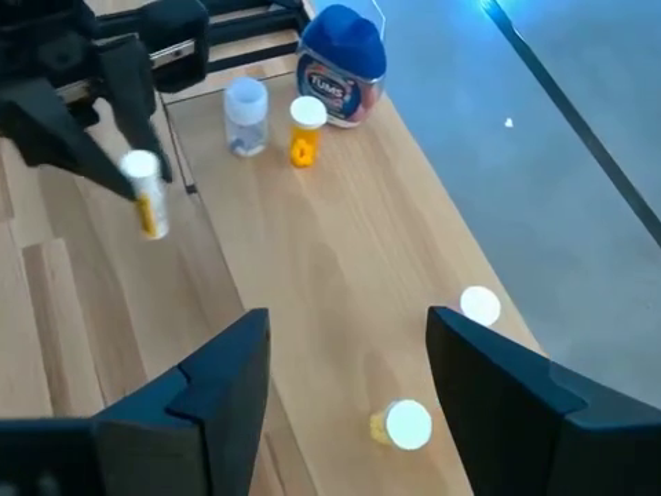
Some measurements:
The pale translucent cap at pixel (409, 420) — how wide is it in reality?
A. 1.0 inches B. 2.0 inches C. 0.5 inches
A

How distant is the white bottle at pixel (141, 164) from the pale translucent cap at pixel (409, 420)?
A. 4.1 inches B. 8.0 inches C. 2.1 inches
B

